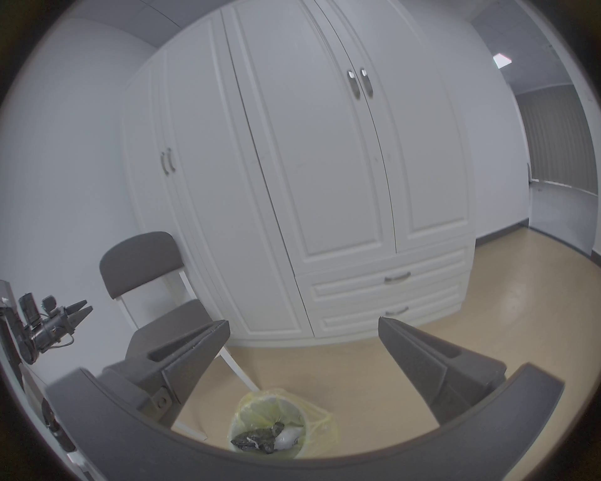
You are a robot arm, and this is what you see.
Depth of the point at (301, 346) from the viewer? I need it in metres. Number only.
0.781
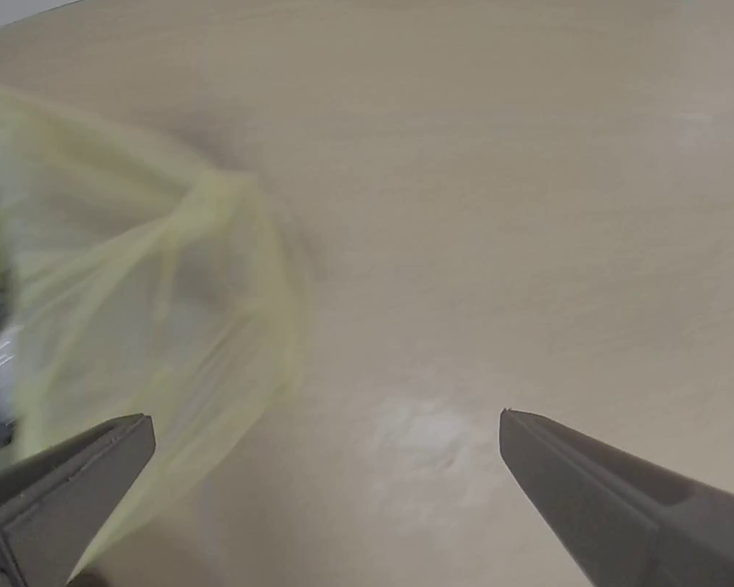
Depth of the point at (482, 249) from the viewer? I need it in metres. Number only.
0.345
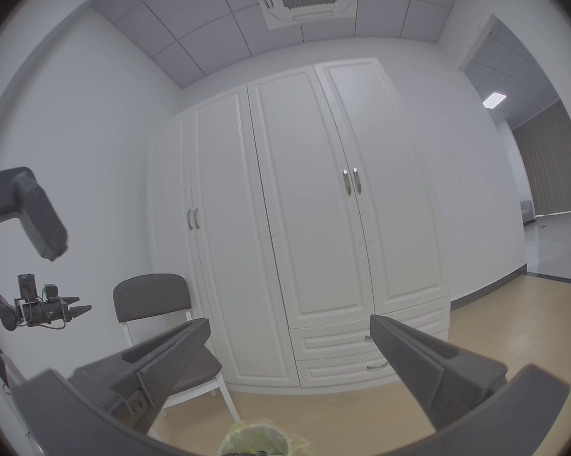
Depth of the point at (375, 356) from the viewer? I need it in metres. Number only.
0.651
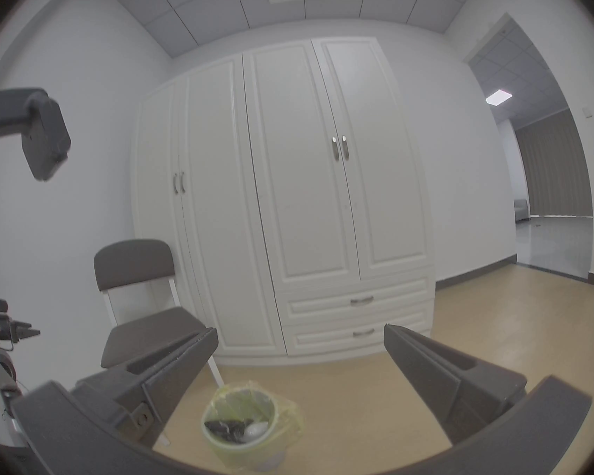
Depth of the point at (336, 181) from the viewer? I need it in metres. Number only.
0.763
